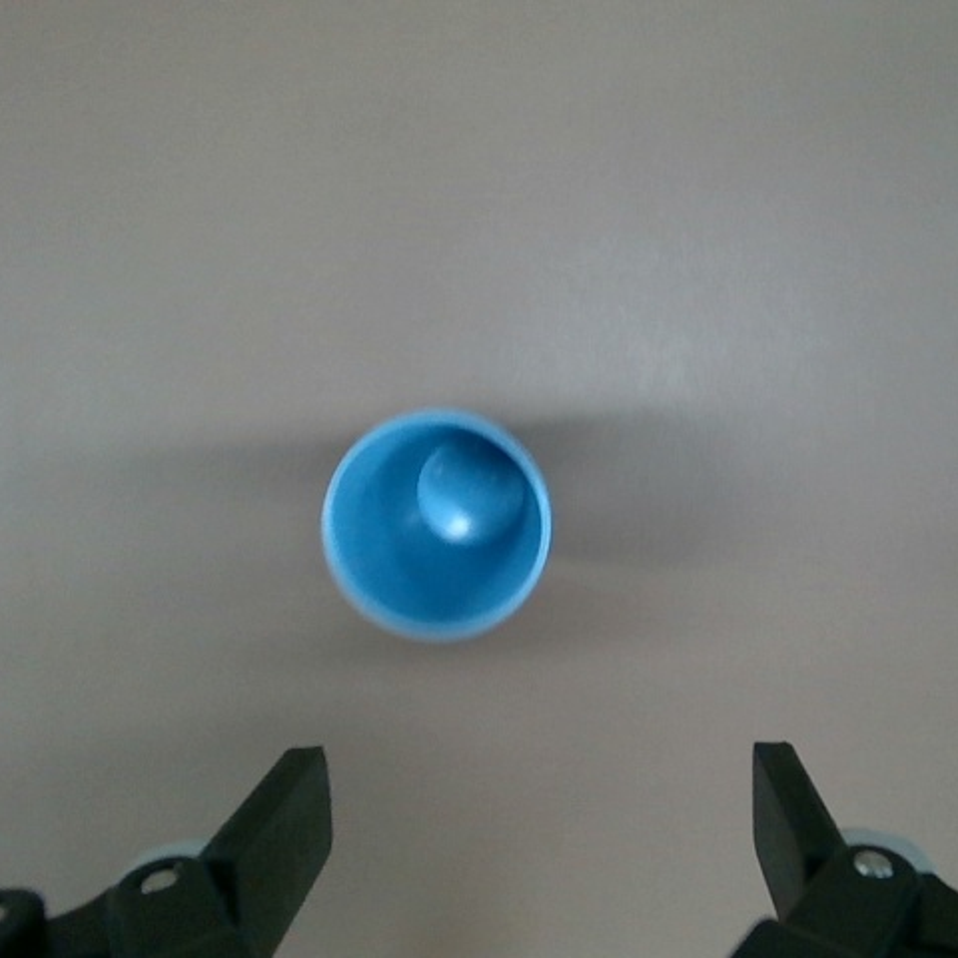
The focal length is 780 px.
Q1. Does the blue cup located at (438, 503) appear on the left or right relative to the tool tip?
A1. Left.

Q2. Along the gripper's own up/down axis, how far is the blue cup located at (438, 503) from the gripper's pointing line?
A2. 0.9in up.

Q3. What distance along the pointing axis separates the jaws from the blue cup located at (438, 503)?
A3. 9.2in.

